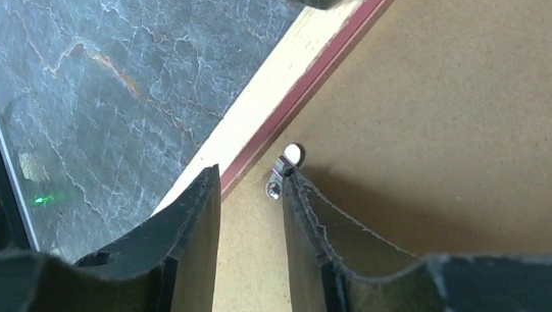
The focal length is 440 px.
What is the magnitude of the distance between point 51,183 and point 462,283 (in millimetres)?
322

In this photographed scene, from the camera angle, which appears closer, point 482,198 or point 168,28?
point 482,198

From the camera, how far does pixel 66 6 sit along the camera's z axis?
279mm

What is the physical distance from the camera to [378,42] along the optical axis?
0.131 meters

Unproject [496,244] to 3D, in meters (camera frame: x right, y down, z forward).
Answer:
(0.055, 0.022, 0.115)

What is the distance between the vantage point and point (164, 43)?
0.701 feet

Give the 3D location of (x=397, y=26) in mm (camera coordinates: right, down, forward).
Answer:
(35, -38, 127)

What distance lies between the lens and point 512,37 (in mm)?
109

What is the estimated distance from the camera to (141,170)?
232 millimetres

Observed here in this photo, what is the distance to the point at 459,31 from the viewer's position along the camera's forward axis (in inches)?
4.57

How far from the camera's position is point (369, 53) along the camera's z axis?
0.438 ft

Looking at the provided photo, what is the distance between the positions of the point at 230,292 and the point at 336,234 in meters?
0.103

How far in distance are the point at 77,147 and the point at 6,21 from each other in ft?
0.530

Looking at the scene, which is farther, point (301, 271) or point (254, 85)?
point (254, 85)

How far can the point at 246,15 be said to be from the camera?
0.178 meters

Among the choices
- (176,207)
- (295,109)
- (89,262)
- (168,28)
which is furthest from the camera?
(168,28)

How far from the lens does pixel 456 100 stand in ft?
0.388

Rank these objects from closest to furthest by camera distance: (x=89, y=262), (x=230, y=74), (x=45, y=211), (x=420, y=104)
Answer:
1. (x=89, y=262)
2. (x=420, y=104)
3. (x=230, y=74)
4. (x=45, y=211)

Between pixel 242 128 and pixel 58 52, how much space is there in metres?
0.198

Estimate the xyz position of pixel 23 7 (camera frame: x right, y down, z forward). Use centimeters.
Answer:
(-19.7, -11.5, 32.6)

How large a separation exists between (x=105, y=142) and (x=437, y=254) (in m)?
0.197

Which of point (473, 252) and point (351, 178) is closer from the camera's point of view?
point (473, 252)

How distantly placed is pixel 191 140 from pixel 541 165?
14.2cm
